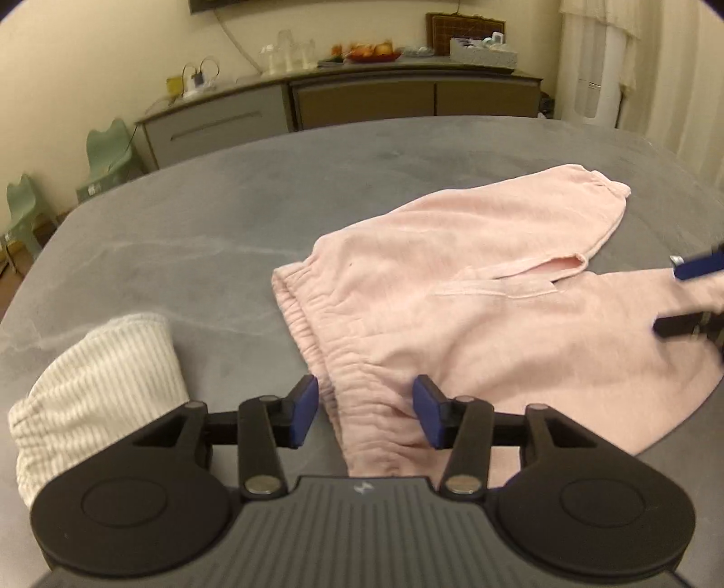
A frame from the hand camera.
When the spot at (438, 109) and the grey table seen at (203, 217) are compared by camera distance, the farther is the spot at (438, 109).
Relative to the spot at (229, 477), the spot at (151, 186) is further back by 9.6 in.
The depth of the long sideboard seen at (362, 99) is 44.5 in.
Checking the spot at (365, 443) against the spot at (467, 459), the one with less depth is the spot at (467, 459).
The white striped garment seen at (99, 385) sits 5.2 in from the camera.
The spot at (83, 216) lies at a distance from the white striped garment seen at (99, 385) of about 15.3 in.
